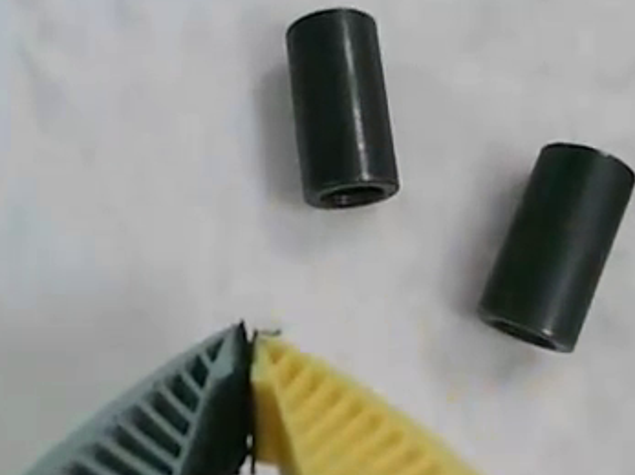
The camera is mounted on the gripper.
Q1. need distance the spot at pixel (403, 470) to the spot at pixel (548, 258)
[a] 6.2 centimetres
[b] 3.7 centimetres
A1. [a]

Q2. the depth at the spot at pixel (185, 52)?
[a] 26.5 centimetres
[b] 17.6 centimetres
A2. [b]

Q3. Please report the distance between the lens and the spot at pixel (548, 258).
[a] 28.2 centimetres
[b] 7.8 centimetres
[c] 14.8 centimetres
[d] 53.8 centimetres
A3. [c]

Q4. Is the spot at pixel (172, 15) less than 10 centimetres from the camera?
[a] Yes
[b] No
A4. [b]

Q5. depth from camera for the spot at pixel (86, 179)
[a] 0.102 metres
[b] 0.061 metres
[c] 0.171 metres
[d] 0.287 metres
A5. [c]

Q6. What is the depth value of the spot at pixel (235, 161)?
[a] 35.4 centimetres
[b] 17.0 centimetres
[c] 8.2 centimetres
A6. [b]

